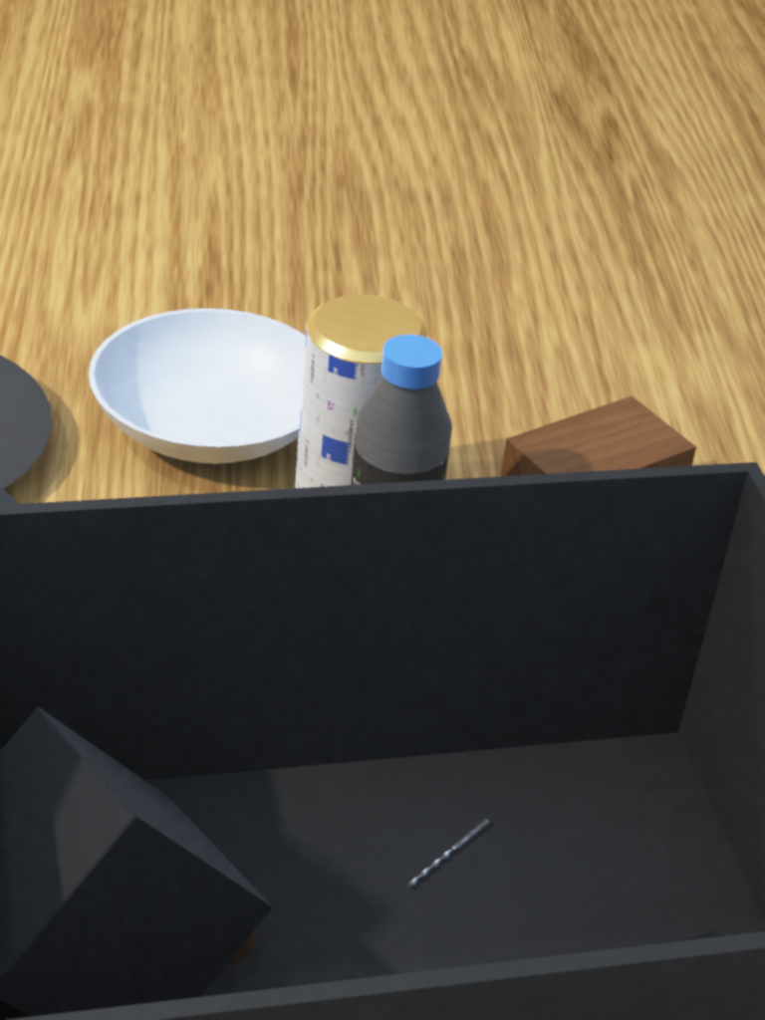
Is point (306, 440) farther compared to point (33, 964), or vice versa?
point (306, 440)

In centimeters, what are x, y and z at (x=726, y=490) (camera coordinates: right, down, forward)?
(15.6, -0.9, 80.2)

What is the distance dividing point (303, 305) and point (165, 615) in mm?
457

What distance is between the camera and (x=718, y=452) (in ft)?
3.616

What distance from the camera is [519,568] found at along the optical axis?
2.645ft

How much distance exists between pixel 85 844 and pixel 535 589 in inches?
10.15

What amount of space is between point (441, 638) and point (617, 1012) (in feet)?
0.857

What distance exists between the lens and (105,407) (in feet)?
3.345

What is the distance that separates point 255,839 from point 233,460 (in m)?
0.271

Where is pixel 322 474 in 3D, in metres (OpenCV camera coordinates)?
(-0.034, -0.020, 0.987)

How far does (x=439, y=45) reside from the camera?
1.553 m

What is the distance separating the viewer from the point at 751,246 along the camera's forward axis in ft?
4.311

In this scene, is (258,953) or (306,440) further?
(306,440)

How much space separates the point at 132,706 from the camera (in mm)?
812

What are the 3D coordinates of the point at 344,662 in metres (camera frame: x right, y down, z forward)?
(-0.018, 0.071, 0.822)

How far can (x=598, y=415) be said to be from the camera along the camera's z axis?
40.06 inches

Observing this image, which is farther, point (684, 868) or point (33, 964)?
point (684, 868)

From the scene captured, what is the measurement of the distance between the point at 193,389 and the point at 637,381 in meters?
0.290

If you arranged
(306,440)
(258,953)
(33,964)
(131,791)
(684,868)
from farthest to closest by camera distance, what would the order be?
(306,440), (684,868), (258,953), (131,791), (33,964)

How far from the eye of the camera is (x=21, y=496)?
3.312ft

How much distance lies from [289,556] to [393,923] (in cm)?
17.1

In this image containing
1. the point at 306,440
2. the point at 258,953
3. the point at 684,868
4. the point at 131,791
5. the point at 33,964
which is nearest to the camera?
the point at 33,964

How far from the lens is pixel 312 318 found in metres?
0.959
